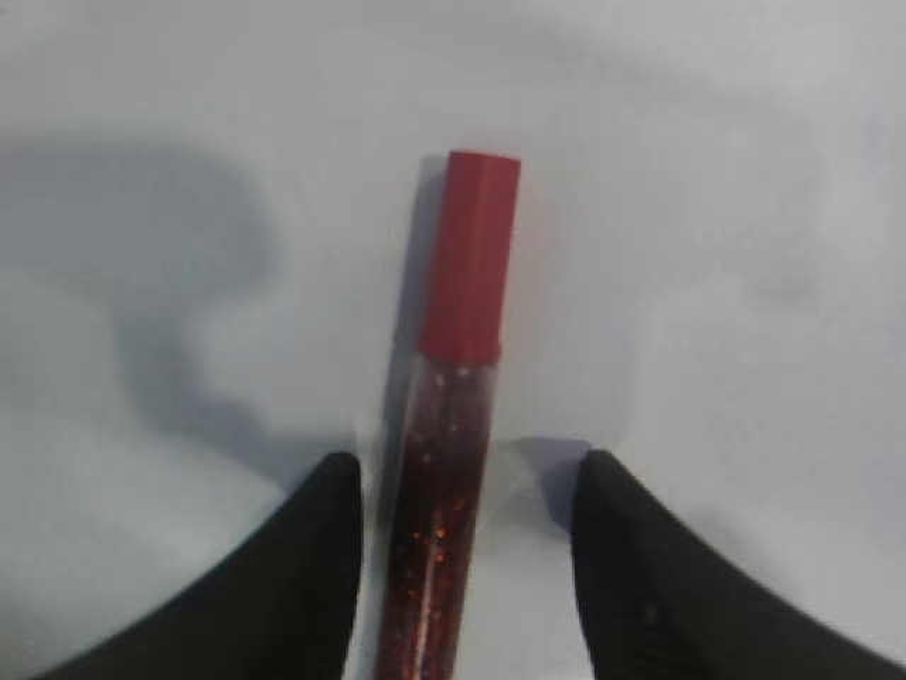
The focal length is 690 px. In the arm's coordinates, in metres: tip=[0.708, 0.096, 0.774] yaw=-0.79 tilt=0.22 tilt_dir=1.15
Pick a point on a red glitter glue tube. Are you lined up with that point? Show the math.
Red glitter glue tube: pixel (448, 418)
Going straight down, the gripper lands at: (466, 500)
Gap right in the image ≈ -0.004 m
Gap up in the image ≈ 0.016 m
Image right, in the arm's axes = (cos(yaw), sin(yaw)) = (cos(-0.79), sin(-0.79)) = (0.704, -0.710)
Image up, in the arm's axes = (-sin(yaw), cos(yaw)) = (0.710, 0.704)
Move = gap right × image right + gap up × image up = -0.004 × (0.704, -0.710) + 0.016 × (0.710, 0.704) = (0.009, 0.014) m
Goal = tip + move = (0.708, 0.096) + (0.009, 0.014) = (0.717, 0.110) m
Length of the move = √(0.009² + 0.014²) = 0.017 m
Lined up (within 0.02 m)? 0.017 < 0.02, so yes
